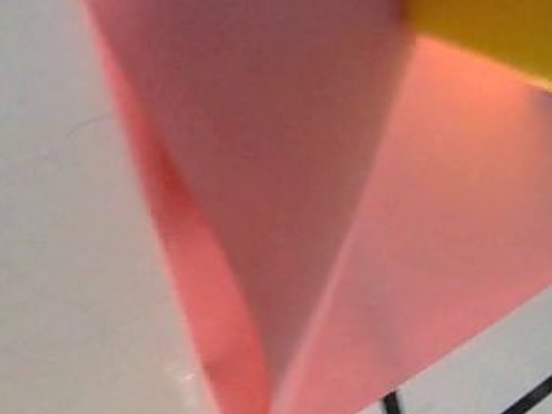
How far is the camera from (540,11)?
0.096 metres

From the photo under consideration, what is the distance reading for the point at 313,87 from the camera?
4.39 inches

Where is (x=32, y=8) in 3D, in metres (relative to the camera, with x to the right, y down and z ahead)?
(-0.029, -0.023, 0.091)

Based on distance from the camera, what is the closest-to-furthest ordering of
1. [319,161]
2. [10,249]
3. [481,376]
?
[10,249] < [319,161] < [481,376]

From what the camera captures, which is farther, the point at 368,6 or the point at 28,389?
the point at 368,6

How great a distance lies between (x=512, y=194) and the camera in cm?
13.8

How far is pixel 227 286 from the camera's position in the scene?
106 millimetres

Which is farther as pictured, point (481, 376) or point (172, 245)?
point (481, 376)

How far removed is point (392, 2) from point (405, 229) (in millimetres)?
37

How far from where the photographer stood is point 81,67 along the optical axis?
0.310 ft

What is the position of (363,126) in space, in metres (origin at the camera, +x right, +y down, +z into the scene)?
(0.014, -0.013, 0.117)

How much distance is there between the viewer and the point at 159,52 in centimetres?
9.9

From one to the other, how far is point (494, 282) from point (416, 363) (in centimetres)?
2.3

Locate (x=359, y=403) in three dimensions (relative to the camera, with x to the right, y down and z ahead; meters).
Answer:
(0.014, 0.034, 0.121)

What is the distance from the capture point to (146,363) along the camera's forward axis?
0.332 feet

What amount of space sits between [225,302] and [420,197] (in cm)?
4.0

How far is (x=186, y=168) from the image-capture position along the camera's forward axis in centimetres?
10.2

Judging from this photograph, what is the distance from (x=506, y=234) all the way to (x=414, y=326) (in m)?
0.028

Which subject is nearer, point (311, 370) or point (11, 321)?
point (11, 321)

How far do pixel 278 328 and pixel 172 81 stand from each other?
0.130 ft

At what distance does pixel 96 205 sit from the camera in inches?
3.80

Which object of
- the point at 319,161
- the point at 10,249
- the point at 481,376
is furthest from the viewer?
the point at 481,376

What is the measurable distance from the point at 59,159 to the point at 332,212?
42 millimetres
